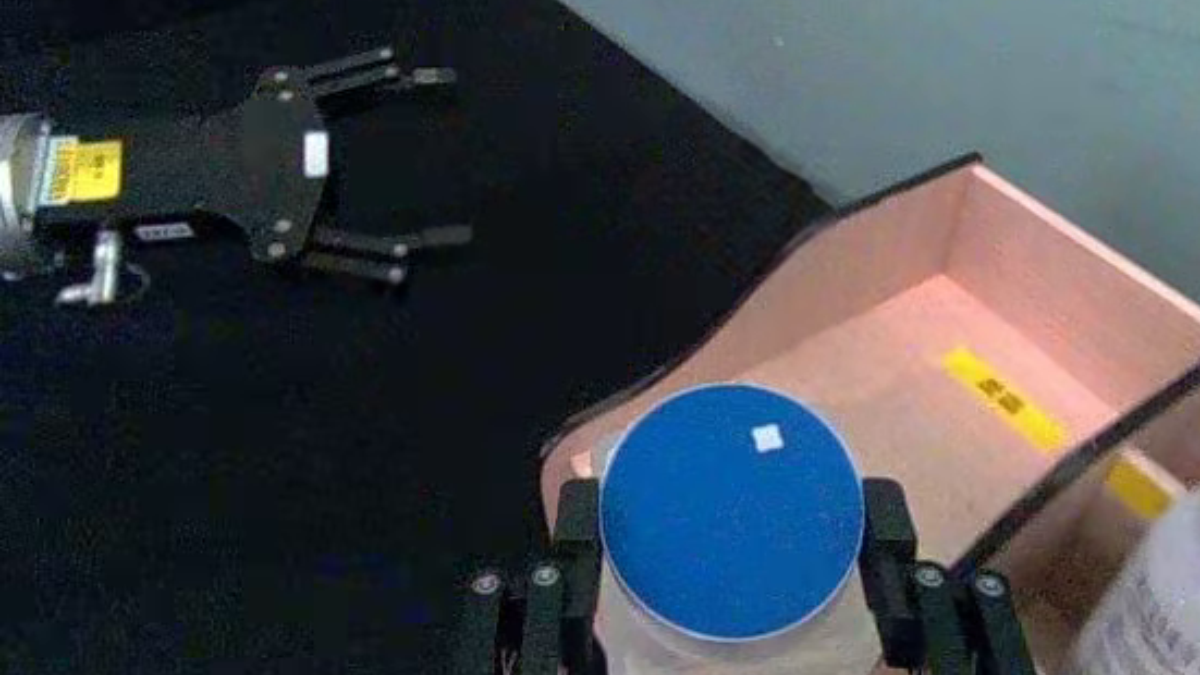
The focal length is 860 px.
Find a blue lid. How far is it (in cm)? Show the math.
Location: (776, 556)
Edges: (602, 512), (863, 512)
Size in the image = 863 - 602 = 261 px
Real size ~ 4.5 cm
Depth = focal length * real size / size in the image = 860 * 4.5 / 261 = 14.8 cm
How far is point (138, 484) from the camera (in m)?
0.369
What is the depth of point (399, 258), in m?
0.315
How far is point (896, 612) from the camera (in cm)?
13.5
